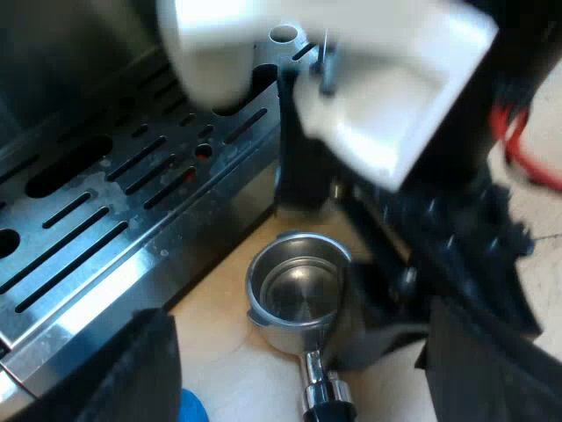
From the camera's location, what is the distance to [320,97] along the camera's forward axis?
164 millimetres

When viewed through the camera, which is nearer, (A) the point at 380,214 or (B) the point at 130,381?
(B) the point at 130,381

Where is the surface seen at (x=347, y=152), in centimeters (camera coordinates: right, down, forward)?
(1.8, -2.2, 16.6)

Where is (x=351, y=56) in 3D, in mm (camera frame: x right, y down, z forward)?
(18, -48, 154)

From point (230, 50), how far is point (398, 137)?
0.053 m

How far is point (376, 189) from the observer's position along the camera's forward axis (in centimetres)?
16.9

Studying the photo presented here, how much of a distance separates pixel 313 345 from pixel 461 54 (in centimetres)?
17.3

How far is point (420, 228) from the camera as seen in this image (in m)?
0.164

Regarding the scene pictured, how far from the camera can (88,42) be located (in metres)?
0.323

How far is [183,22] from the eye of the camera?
0.130 m

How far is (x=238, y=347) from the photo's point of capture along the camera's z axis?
29.8cm

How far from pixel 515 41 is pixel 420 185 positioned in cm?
5.2

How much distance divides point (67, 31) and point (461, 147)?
0.245 metres

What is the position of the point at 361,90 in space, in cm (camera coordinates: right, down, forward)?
(2.1, -3.9, 15.6)

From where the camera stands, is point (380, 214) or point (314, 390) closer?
point (380, 214)

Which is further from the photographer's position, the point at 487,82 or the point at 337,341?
the point at 337,341

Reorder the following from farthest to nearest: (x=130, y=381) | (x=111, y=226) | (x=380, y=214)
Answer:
(x=111, y=226), (x=380, y=214), (x=130, y=381)

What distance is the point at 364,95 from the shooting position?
156 millimetres

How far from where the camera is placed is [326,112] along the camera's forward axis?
0.164 m

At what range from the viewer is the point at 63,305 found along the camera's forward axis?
25.5 cm

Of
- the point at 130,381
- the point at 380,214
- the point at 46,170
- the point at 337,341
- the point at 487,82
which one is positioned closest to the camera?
the point at 130,381

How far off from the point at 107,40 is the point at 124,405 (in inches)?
11.65
